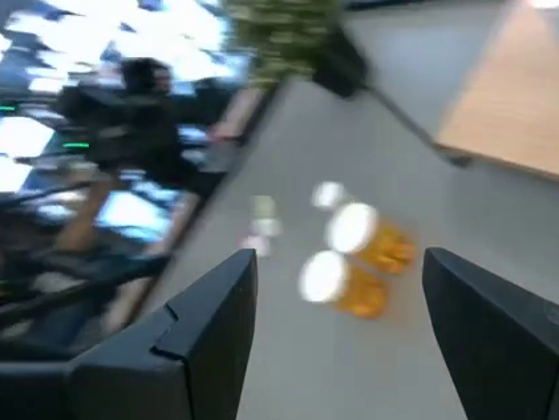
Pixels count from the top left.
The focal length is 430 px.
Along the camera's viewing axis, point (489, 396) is 3 inches out.
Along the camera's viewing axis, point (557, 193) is 11 inches out.
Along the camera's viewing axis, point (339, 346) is 14 inches out.
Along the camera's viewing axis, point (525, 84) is 11 inches out.
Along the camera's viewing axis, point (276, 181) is 20 inches out.
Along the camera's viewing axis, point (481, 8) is 15 inches out.
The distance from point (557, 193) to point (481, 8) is 8 inches.
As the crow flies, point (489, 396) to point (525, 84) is 10 inches.
